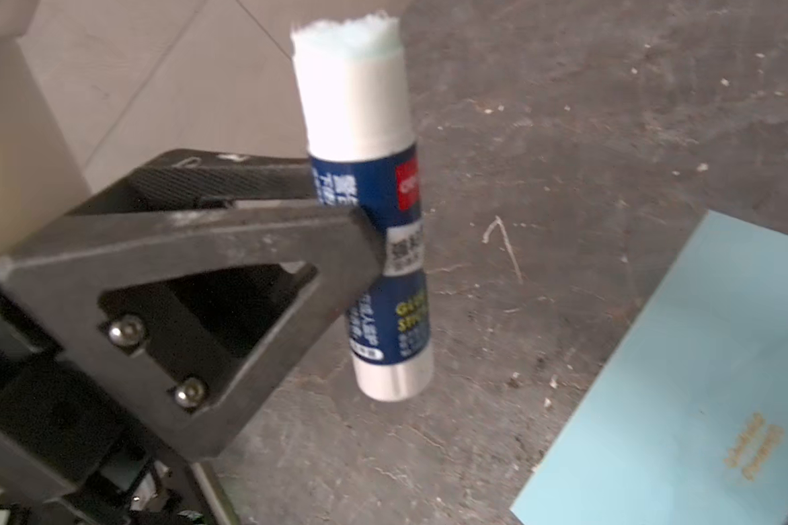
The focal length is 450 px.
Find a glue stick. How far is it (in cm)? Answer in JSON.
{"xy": [349, 58], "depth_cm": 9.0}
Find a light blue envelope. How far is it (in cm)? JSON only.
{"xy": [730, 388], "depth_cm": 24.6}
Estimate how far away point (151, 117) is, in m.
0.562
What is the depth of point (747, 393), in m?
0.241
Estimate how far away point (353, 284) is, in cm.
10.8
